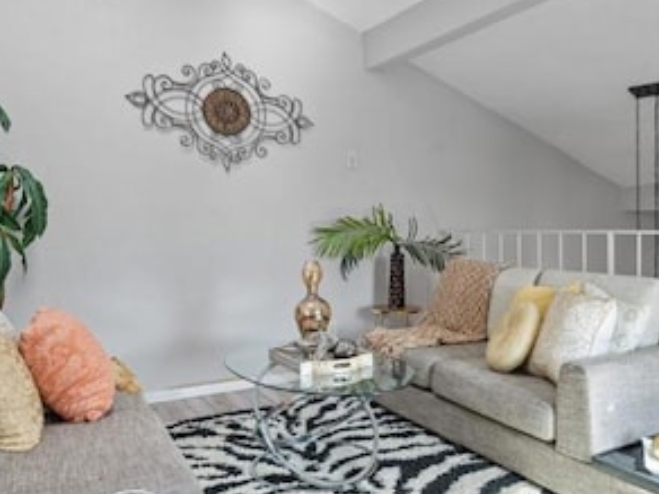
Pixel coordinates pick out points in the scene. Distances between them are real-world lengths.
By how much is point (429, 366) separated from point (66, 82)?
255cm

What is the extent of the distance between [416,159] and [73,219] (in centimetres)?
243

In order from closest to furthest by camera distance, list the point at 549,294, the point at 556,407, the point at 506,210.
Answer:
the point at 556,407 < the point at 549,294 < the point at 506,210

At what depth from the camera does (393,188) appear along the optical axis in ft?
15.1

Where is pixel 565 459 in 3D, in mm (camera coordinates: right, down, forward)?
(882, 783, 2204)

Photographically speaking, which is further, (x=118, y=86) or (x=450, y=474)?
(x=118, y=86)

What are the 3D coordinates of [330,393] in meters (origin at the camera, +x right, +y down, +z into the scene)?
(0.02, 0.54, 2.29)

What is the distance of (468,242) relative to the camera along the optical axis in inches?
196

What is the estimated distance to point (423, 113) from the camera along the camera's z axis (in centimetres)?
471

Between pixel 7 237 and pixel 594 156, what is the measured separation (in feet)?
14.4

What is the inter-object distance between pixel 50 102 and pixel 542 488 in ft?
10.5

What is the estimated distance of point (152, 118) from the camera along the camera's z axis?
379cm

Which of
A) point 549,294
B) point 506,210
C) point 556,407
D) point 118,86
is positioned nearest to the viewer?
point 556,407

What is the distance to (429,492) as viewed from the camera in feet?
7.74

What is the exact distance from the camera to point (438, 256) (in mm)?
4398

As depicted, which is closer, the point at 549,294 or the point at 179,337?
the point at 549,294

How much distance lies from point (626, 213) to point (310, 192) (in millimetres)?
3267

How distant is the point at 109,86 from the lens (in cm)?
369

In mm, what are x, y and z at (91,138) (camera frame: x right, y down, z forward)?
(-1338, -628, 3656)

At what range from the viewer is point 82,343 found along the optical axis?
2.15 metres

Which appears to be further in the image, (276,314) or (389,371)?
(276,314)

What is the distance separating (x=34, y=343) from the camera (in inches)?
81.5

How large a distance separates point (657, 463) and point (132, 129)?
3.21 m
